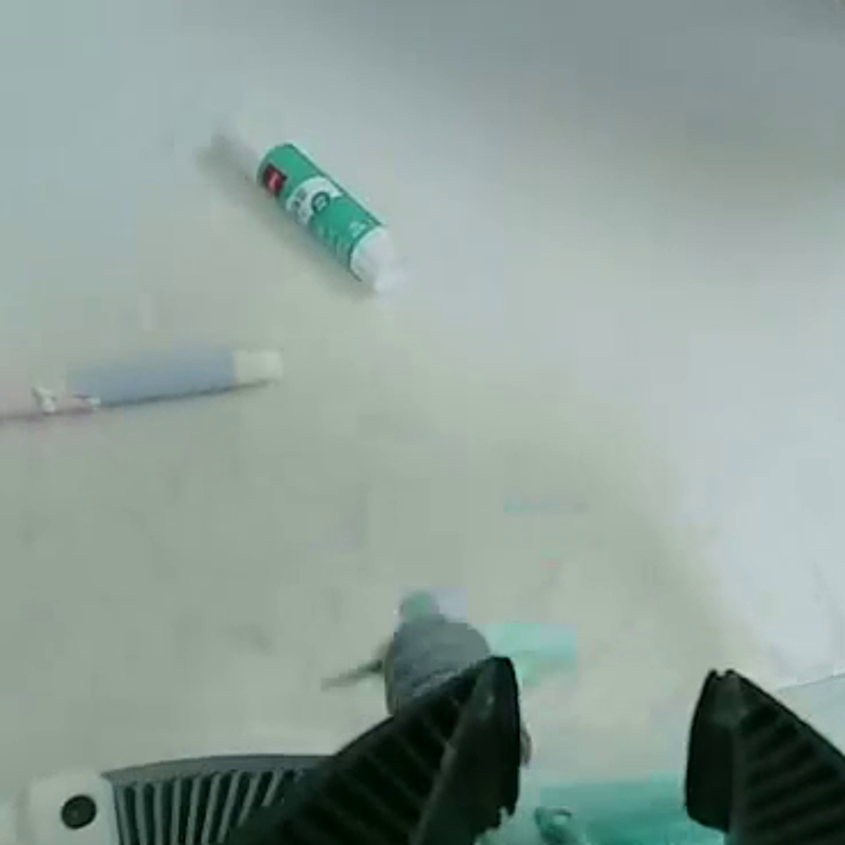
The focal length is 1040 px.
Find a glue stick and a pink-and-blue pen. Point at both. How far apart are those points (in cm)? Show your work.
Glue stick: at (314, 214), depth ≈ 35.8 cm
Pink-and-blue pen: at (60, 395), depth ≈ 34.2 cm
Gap in the image plane ≈ 10.3 cm
Depth gap = 35.8 - 34.2 = 1.6 cm
Straight-line distance = sqrt(gap in the image plane^2 + depth gap^2) = sqrt(10.3^2 + 1.6^2) = 10.4 cm
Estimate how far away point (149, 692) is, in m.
0.329
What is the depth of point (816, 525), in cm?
36.0
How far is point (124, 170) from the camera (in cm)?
37.3
